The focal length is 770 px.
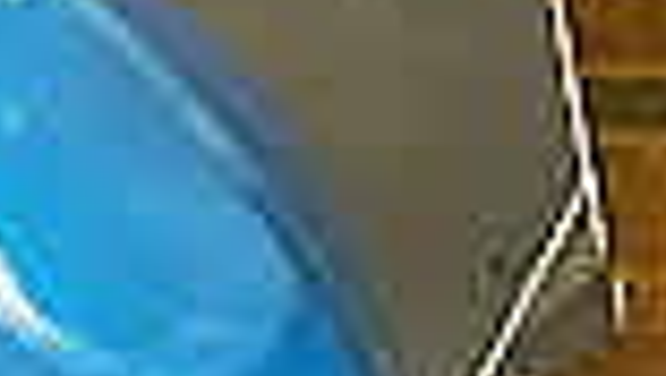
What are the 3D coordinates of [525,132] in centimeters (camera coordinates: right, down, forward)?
(10.8, -3.3, 45.9)

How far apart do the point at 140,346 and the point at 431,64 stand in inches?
13.04

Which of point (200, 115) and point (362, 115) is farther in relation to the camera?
point (362, 115)

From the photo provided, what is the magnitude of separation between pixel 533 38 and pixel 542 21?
0.038 feet

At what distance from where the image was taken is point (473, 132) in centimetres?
46.5

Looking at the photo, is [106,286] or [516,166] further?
[516,166]

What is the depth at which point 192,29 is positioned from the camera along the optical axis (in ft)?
0.370

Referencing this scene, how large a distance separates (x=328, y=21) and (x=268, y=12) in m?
0.043

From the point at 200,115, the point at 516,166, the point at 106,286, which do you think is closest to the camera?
the point at 200,115

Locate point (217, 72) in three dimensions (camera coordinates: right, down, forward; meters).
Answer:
(-0.016, -0.016, 0.105)

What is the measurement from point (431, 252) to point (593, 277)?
0.322 feet

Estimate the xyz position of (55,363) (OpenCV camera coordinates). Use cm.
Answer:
(-6.8, 4.3, 18.6)

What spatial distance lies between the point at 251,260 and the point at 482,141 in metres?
0.321

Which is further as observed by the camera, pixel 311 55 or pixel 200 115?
pixel 311 55

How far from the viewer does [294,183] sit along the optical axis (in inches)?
3.84

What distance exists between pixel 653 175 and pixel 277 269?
613 millimetres

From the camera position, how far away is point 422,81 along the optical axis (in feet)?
1.551

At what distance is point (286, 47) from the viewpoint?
495mm

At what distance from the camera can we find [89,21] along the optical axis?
0.090m

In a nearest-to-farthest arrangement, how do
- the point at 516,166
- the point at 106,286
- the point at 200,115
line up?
1. the point at 200,115
2. the point at 106,286
3. the point at 516,166

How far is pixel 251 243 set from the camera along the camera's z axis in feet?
0.525

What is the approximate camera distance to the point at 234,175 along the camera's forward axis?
0.090 m

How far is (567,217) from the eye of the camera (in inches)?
17.65
